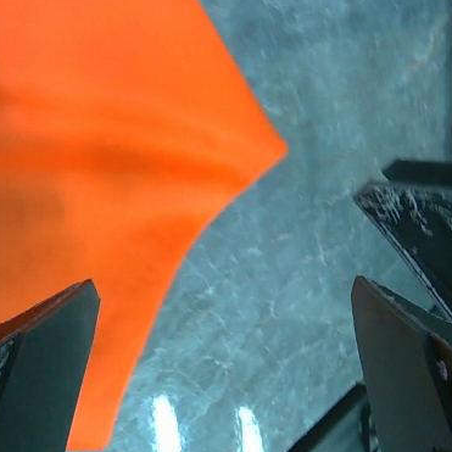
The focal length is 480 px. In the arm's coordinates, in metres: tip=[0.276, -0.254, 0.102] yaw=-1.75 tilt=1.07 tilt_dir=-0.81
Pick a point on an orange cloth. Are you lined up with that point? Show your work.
Orange cloth: at (48, 120)
Where the gripper would land if lowered vertically: (71, 261)
Error right in the picture ≈ -0.010 m
Error up in the picture ≈ 0.060 m
Picture right, in the arm's axes = (cos(yaw), sin(yaw)) = (cos(-1.75), sin(-1.75)) = (-0.178, -0.984)
Picture up, in the arm's axes = (-sin(yaw), cos(yaw)) = (0.984, -0.178)
Move = error right · picture right + error up · picture up = -0.010 · (-0.178, -0.984) + 0.060 · (0.984, -0.178) = (0.061, -0.001) m
Target = tip + move = (0.276, -0.254) + (0.061, -0.001) = (0.337, -0.255) m
Distance to move = √(0.061² + (-0.001)²) = 0.061 m
Lined up (within 0.02 m)? 0.061 ≥ 0.02, so no
